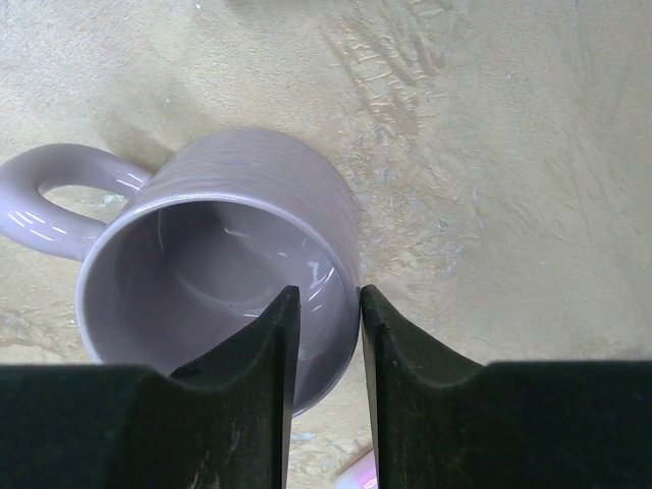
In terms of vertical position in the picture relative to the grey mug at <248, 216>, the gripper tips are further down.
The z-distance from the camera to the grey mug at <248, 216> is 7.6 in.
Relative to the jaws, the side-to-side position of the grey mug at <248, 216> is 1.6 in left.
